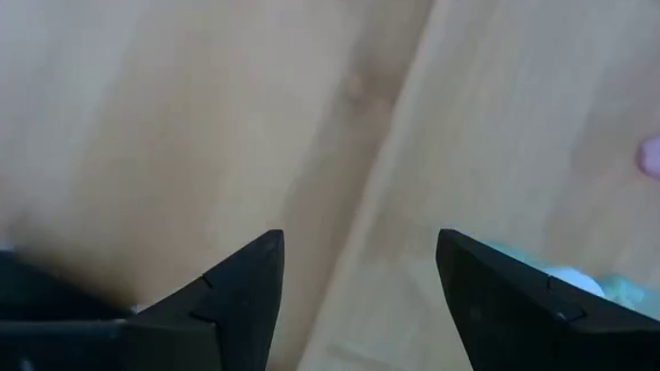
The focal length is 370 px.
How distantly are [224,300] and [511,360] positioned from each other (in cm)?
5.5

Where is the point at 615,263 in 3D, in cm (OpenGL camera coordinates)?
(14.9, -4.0, -19.4)

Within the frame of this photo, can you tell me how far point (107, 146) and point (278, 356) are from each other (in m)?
0.183

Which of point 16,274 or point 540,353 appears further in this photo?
point 16,274

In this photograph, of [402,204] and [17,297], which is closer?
[402,204]

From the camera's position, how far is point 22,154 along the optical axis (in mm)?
251

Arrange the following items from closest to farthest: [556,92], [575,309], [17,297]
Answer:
[575,309] → [556,92] → [17,297]

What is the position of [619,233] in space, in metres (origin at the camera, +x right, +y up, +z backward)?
(0.150, -0.025, -0.194)

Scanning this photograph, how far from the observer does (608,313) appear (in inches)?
2.41

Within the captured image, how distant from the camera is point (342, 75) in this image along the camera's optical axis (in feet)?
0.792

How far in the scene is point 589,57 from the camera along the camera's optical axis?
0.628ft

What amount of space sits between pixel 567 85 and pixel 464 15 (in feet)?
0.211

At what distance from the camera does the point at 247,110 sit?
0.802ft

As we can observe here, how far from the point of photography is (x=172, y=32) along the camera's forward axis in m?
0.245

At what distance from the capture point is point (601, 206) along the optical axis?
0.194 metres

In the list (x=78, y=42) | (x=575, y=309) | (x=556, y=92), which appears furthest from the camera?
(x=78, y=42)

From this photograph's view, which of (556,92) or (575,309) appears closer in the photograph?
(575,309)

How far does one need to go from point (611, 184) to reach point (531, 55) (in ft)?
0.258

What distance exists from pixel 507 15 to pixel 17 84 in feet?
1.022

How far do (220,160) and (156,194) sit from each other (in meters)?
0.050

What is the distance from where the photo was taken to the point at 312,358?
0.204 meters

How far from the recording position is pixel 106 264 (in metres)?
0.252

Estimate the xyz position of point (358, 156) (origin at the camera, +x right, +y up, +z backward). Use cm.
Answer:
(1.8, 1.9, -24.3)
